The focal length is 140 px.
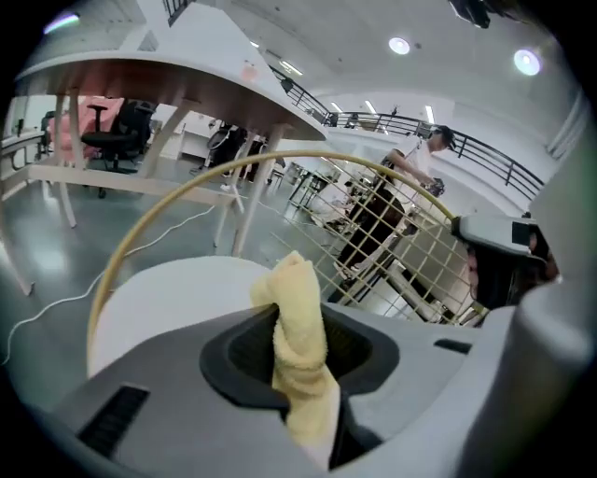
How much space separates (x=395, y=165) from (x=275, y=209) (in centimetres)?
164.7

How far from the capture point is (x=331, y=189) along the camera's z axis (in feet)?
7.33

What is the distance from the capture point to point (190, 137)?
7.209 ft

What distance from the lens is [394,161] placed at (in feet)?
3.03

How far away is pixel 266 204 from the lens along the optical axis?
2086mm

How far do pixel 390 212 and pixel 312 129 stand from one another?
1077 millimetres

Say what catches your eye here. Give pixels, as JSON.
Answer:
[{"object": "white table", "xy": [187, 85]}, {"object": "cloth", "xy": [294, 290]}, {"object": "seat", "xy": [169, 300]}]

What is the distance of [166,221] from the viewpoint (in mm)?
774

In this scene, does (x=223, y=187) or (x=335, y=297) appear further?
(x=223, y=187)

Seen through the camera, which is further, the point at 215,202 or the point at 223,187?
the point at 223,187

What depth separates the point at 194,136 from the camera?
7.301 ft

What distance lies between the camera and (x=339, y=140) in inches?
179.51

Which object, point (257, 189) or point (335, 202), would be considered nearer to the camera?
point (257, 189)

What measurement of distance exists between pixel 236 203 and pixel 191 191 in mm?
172

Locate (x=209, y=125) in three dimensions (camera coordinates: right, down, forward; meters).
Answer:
(-1.841, -2.313, 2.204)

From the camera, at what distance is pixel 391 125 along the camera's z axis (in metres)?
3.30

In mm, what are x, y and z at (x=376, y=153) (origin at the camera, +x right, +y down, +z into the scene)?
(2581, -2682, 3845)

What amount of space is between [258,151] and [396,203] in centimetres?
265.9
